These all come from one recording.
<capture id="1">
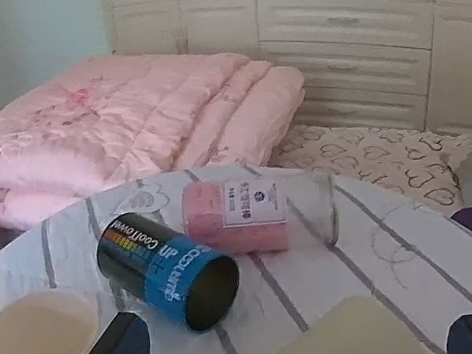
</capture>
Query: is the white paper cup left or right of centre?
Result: left
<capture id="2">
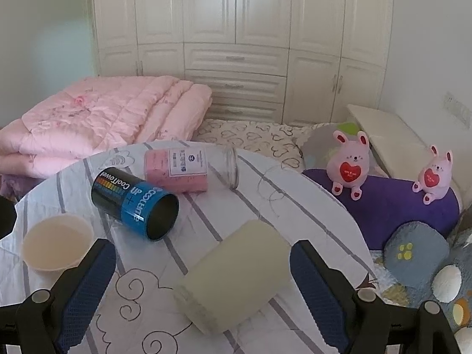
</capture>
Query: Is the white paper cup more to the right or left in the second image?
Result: left
